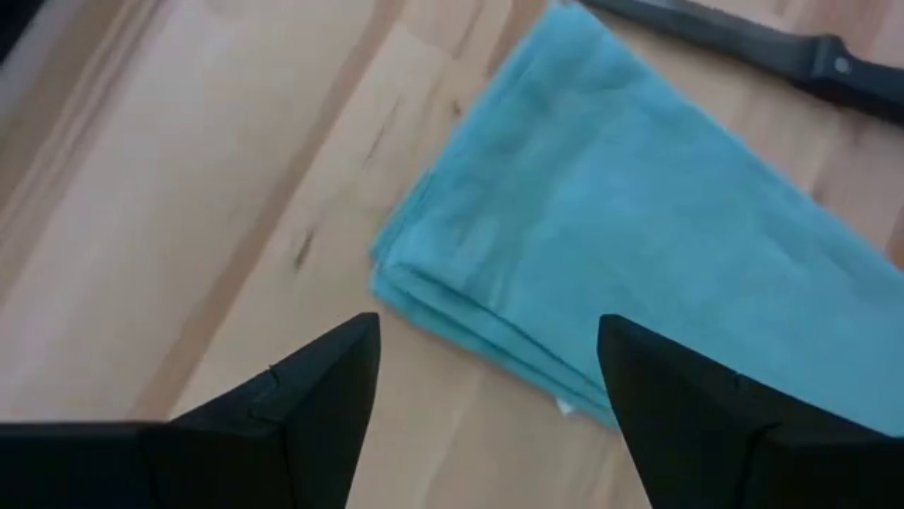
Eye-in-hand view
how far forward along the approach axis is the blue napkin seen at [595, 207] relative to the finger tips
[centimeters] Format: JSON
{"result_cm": 6.4}
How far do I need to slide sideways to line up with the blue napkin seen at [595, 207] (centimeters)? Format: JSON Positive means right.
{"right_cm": 4.0}
